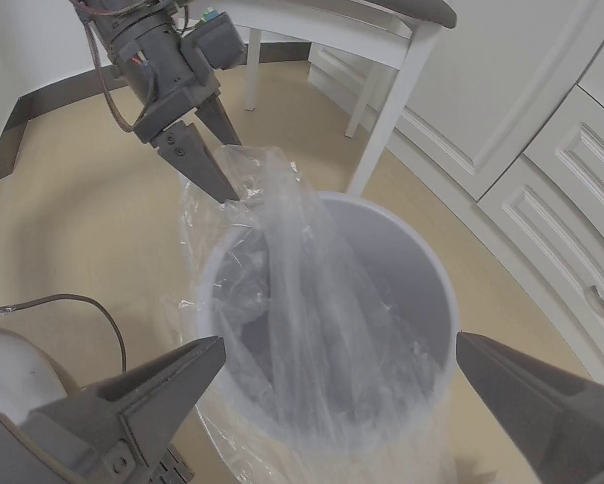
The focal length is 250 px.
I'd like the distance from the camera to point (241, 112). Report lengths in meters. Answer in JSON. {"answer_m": 0.710}
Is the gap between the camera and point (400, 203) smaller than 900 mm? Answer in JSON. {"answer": true}
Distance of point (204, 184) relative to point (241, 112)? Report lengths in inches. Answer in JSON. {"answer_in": 25.4}
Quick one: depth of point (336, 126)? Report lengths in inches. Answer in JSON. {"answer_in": 29.6}
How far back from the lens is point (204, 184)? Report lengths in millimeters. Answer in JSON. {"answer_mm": 181}
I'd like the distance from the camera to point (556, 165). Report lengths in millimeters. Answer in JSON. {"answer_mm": 334}
